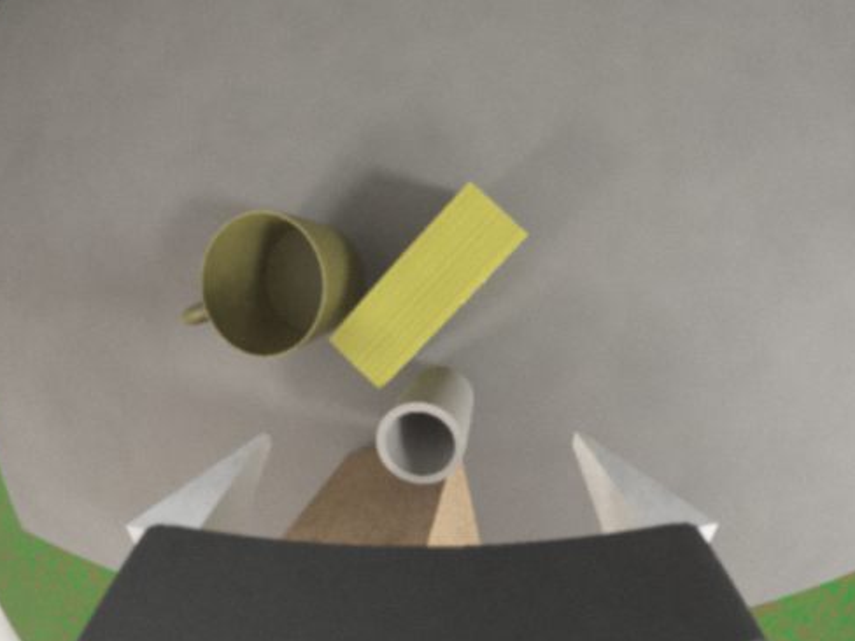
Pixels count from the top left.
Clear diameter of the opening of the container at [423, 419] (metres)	0.035
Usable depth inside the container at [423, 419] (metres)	0.070
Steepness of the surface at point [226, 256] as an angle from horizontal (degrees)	89
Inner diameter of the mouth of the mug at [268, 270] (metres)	0.074
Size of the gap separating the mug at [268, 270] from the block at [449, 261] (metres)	0.006
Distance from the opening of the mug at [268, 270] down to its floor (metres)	0.068
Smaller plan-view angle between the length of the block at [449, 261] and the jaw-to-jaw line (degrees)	47
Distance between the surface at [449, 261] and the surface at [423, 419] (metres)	0.114
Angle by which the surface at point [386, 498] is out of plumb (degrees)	0
